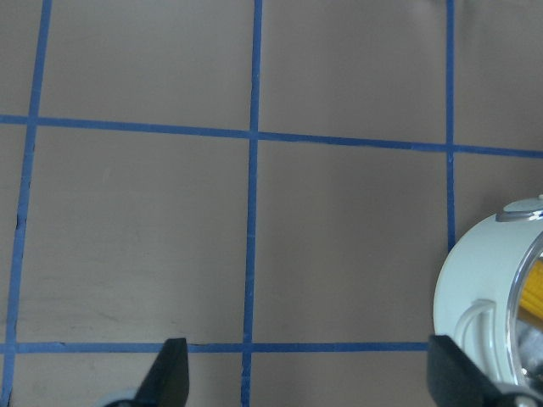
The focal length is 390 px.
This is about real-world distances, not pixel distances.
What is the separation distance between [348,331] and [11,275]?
1.184 feet

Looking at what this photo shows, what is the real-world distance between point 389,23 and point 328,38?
8.3 cm

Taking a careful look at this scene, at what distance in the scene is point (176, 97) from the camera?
0.444 meters

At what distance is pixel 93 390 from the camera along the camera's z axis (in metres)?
0.398

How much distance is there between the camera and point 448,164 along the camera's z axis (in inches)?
18.89

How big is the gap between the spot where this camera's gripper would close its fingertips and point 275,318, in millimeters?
279

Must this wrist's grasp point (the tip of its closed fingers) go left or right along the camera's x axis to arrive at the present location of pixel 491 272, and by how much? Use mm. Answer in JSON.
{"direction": "right", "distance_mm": 187}

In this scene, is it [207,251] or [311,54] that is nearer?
[207,251]

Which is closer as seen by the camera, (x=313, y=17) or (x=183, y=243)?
(x=183, y=243)

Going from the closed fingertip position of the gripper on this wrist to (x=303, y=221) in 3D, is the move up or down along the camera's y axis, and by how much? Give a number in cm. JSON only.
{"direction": "up", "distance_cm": 3.7}

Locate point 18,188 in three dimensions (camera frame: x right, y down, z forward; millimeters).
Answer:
(-270, -15, 410)

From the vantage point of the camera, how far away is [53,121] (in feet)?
1.387

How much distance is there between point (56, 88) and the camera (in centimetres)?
42.7

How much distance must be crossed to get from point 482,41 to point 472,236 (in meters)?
0.264

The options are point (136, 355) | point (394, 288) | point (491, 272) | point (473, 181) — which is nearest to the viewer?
point (491, 272)

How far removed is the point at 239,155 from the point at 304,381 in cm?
26.0

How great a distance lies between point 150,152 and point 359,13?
30.6cm

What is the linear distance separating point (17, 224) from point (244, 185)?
0.240m

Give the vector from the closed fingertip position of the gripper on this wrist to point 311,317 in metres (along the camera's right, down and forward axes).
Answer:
(0.029, 0.069, 0.276)

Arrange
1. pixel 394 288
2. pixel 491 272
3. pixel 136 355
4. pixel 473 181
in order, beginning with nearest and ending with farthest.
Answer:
pixel 491 272 → pixel 136 355 → pixel 394 288 → pixel 473 181

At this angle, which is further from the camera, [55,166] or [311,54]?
[311,54]

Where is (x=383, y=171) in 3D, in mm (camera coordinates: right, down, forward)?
(129, -37, 467)

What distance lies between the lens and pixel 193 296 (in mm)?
422

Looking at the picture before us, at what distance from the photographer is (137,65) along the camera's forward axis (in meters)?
0.442

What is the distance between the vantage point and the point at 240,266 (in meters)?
0.432

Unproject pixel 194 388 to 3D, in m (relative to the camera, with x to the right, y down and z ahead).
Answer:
(-0.084, 0.195, 0.411)

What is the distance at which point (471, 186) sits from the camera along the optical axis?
0.481m
